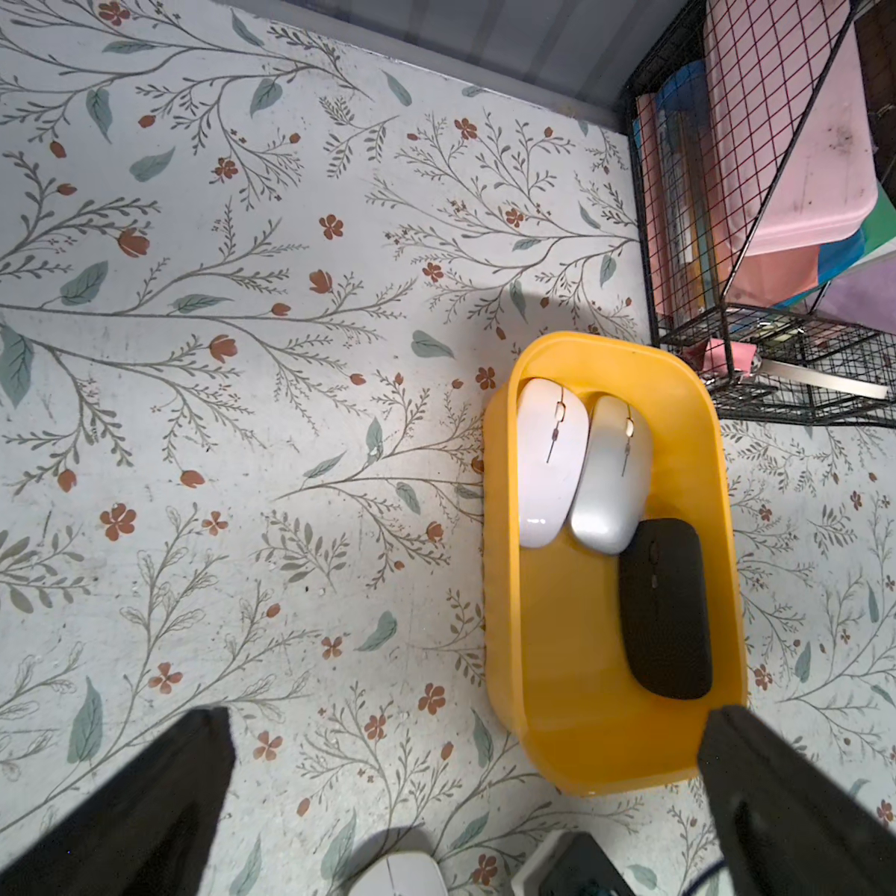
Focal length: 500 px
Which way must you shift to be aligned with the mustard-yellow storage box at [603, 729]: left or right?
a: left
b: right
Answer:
b
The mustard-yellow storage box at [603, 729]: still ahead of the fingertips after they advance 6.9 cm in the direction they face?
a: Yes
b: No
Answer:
a
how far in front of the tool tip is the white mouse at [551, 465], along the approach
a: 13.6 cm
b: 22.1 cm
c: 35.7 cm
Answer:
b
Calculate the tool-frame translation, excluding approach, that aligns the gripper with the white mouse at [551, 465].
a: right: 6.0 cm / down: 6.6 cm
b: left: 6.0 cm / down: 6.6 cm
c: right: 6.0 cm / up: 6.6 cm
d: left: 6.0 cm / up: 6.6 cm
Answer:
a
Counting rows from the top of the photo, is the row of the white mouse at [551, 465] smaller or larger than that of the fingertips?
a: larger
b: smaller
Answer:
b
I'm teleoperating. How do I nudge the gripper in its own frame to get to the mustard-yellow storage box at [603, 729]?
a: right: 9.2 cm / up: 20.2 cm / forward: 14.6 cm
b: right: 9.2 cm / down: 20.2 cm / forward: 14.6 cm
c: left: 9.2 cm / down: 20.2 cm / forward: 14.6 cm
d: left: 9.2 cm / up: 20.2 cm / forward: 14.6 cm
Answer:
b
